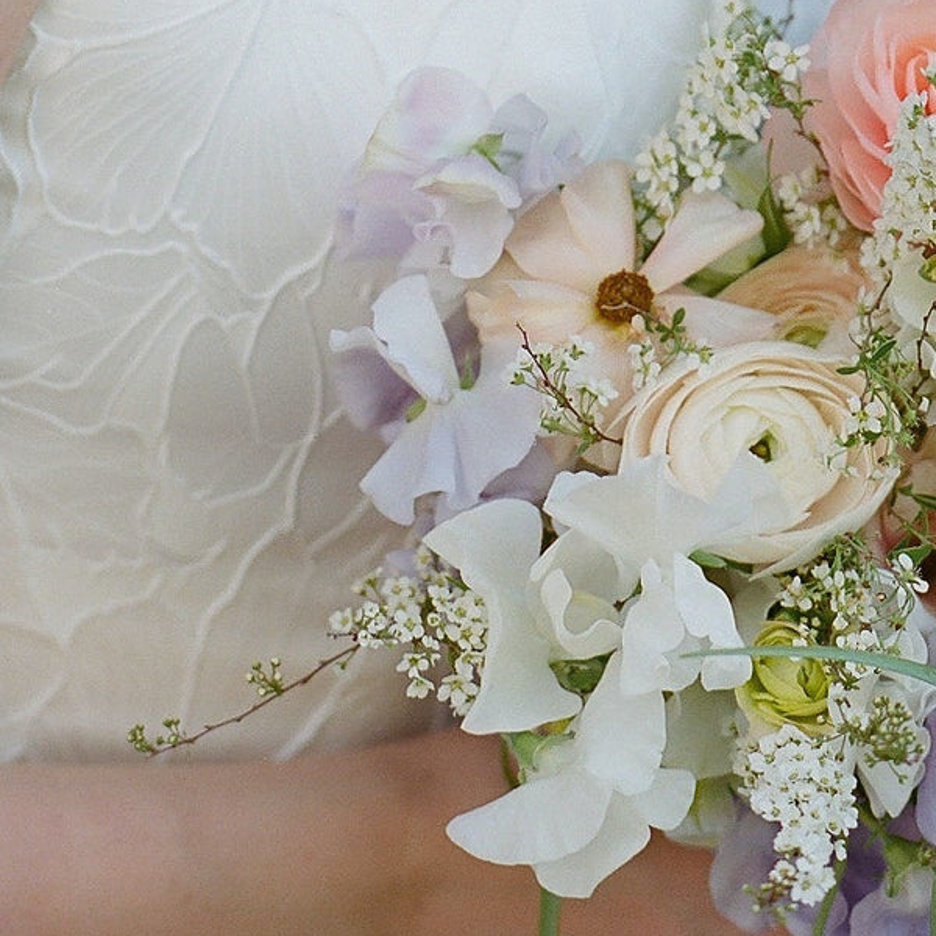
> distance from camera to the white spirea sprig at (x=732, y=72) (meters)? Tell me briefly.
Depth: 0.561 meters.
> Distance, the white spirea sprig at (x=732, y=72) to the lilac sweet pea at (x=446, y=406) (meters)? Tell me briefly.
Straight line: 0.092 meters.
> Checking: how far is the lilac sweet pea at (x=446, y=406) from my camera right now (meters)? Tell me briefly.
About 0.557 meters from the camera.
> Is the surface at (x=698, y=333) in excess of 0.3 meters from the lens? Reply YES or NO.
YES
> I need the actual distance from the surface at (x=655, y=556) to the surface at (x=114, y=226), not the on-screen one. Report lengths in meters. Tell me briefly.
Roughly 0.188 meters.
